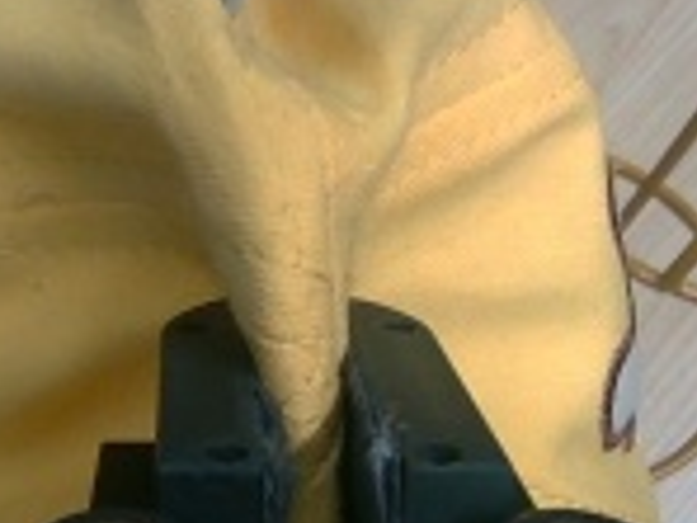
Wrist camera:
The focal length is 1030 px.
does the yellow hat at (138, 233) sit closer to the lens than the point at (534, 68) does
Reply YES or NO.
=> YES.
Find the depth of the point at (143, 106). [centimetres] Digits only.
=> 10.0
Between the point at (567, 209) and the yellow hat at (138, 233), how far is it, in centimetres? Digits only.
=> 6.3
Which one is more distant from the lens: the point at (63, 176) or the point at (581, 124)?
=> point at (581, 124)
